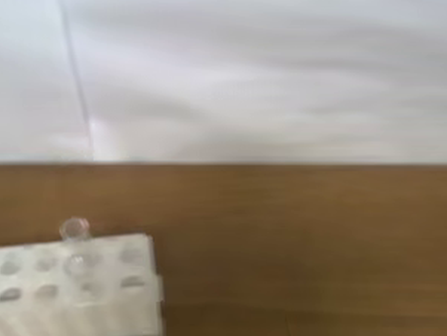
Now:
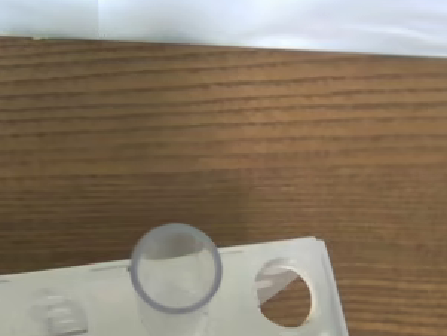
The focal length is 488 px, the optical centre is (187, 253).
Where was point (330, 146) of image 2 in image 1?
[215, 207]
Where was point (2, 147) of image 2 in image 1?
[44, 212]
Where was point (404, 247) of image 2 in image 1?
[251, 257]
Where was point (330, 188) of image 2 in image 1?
[212, 228]
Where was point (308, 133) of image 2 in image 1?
[203, 200]
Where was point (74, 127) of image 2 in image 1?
[80, 201]
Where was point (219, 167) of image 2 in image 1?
[152, 219]
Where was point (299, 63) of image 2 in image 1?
[202, 165]
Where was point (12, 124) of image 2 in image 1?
[50, 201]
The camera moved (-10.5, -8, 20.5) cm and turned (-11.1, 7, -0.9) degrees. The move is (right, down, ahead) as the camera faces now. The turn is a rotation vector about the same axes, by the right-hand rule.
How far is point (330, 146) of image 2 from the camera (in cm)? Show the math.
In image 1: (215, 207)
Lens distortion: small
With the camera's turn undone = (215, 207) rotated by (11.1, -7, 0.9) degrees = (157, 108)
Shift in x = 157 − 330 = -173 px
Pixels from centre = 157 − 187 = -30 px
Depth = (focal length × move right − pixels from centre × move ahead) / shift = (488 × (-10.5) − (-30) × 20.5) / (-173) = (-5124 − (-615)) / (-173) = -4509 / (-173) = 26.1 cm
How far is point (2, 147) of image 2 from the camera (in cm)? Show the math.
In image 1: (44, 212)
Lens distortion: small
With the camera's turn undone = (44, 212) rotated by (11.1, -7, 0.9) degrees = (-29, 107)
Shift in y = 107 − 147 = -40 px
Pixels from centre = 107 − 253 = -146 px
Depth = (focal length × move down − pixels from centre × move ahead) / shift = (488 × (-8) − (-146) × 20.5) / (-40) = (-3904 − (-2993)) / (-40) = -911 / (-40) = 22.8 cm
